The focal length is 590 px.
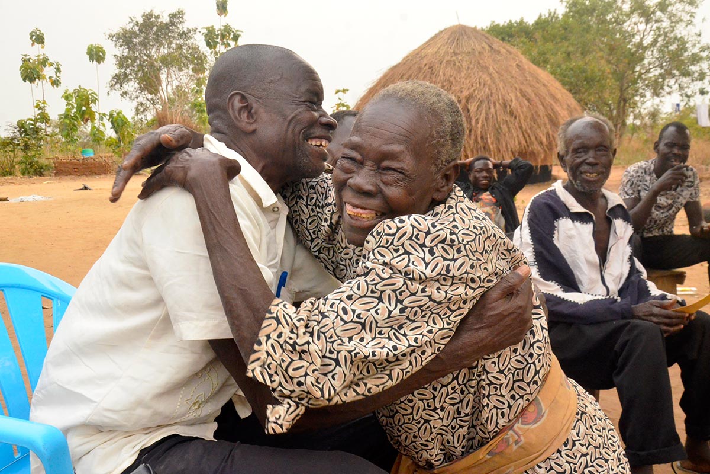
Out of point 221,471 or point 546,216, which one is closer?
point 221,471

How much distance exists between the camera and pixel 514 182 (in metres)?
6.64

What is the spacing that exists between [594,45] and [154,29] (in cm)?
2503

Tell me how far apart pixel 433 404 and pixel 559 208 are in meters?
2.02

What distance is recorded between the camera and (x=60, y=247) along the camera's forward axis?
938 cm

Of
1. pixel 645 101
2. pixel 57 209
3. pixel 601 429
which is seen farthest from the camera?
pixel 645 101

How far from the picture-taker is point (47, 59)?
29094mm

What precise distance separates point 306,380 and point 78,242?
964 cm

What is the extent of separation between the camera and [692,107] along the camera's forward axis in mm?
20406

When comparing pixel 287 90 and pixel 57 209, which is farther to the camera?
pixel 57 209

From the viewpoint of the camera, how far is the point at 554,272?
10.8ft

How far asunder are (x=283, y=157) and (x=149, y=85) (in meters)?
37.2

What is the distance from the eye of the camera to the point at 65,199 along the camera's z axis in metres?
15.6

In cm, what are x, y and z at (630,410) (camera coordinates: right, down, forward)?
(131, 82, 282)

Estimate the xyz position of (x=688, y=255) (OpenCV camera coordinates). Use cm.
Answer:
(294, 16, 524)

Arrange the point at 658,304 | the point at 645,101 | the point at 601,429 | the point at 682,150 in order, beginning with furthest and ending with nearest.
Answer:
the point at 645,101 > the point at 682,150 > the point at 658,304 > the point at 601,429

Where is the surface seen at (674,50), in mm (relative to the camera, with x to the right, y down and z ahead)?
(10818, -6326, 20156)

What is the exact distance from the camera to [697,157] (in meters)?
18.2

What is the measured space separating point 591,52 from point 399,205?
22243mm

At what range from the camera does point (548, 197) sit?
11.3 ft

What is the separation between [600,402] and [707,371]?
138cm

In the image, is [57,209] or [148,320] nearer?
[148,320]

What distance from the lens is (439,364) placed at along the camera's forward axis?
1.62 metres
